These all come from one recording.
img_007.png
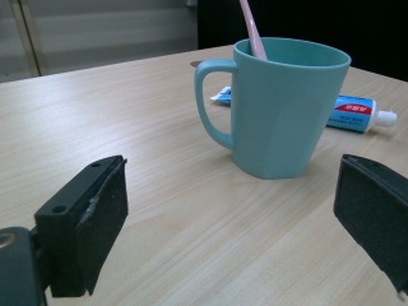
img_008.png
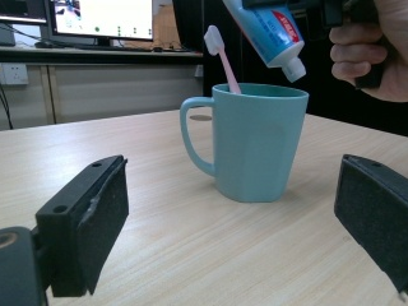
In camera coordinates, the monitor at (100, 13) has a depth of 159.0 centimetres.
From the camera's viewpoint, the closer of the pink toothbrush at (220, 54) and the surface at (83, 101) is the pink toothbrush at (220, 54).
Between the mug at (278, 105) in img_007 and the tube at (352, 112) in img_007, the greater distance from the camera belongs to the tube.
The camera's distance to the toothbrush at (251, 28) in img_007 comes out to 23.0 centimetres.
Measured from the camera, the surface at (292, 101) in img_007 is 19.1 centimetres away.
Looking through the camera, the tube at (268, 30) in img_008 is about 23.9 centimetres away.
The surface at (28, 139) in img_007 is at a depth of 27.0 centimetres.
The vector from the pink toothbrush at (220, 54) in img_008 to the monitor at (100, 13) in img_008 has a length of 160.5 centimetres.
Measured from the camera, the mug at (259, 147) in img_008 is 23.5 centimetres away.
